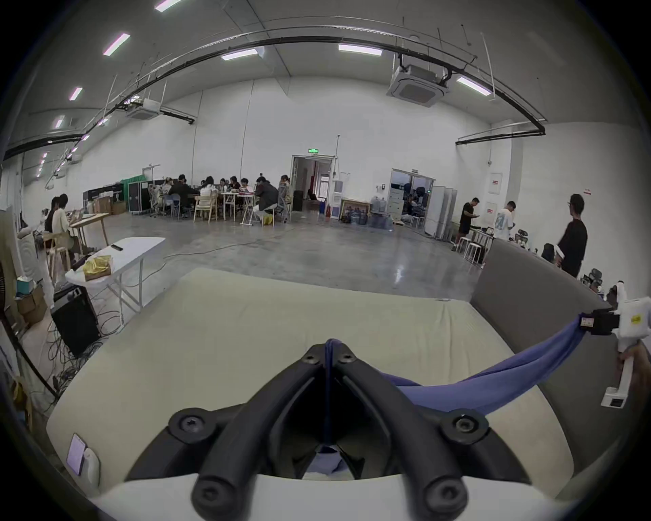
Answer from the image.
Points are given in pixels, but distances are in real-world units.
Between point [416, 142] and point [175, 155], the distance is 9.67 m.
Measured point to point, point [321, 146] and point [215, 216] are 4.12 m apart.
The estimated depth of point [450, 186] from the camera is 5.92 m.
